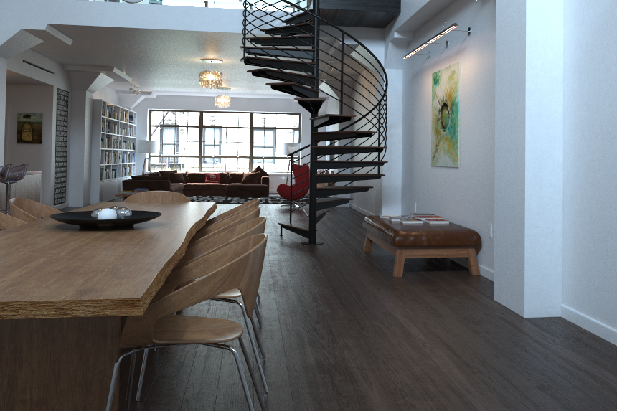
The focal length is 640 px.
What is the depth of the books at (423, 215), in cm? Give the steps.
Edges: (413, 216), (436, 216)
Actual size ≈ 27.6 cm
Size in pixels = 436 − 413 = 23 px
Distance from the camera = focal length × actual size ÷ size in pixels = 640 × 27.6 ÷ 23 = 768.0 cm
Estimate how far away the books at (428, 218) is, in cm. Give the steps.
Edges: (414, 218), (443, 218)
Actual size ≈ 33.4 cm
Size in pixels = 443 − 414 = 29 px
Distance from the camera = focal length × actual size ÷ size in pixels = 640 × 33.4 ÷ 29 = 737.1 cm
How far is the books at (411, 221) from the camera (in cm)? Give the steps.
Edges: (399, 222), (423, 222)
Actual size ≈ 26.3 cm
Size in pixels = 423 − 399 = 24 px
Distance from the camera = focal length × actual size ÷ size in pixels = 640 × 26.3 ÷ 24 = 701.3 cm
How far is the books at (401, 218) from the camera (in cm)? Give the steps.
Edges: (390, 219), (413, 218)
Actual size ≈ 26.1 cm
Size in pixels = √((413 − 390)² + (219 − 218)²) = 23 px
Distance from the camera = focal length × actual size ÷ size in pixels = 640 × 26.1 ÷ 23 = 726.3 cm
